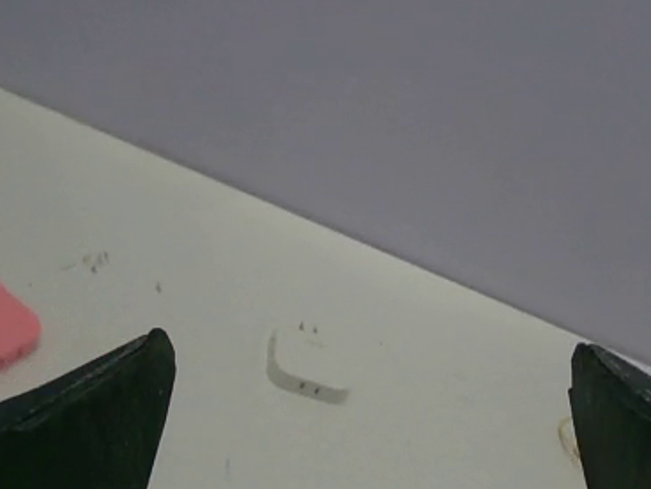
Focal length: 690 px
> What's the depth of point (597, 39) in this frame?
Roughly 0.590 m.
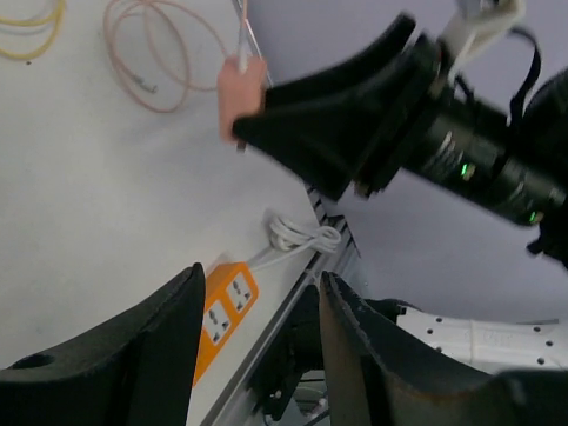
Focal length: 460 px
> What's the depth of point (225, 133) in this frame?
Roughly 0.300 m.
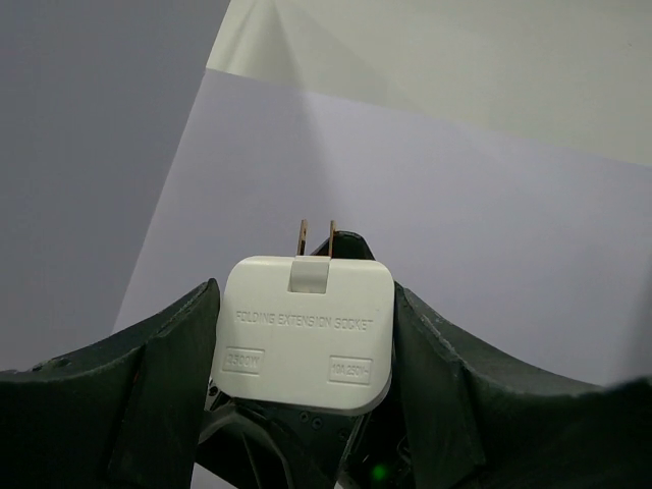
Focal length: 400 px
> What's the depth of point (423, 287) in this frame?
Roughly 0.764 m.
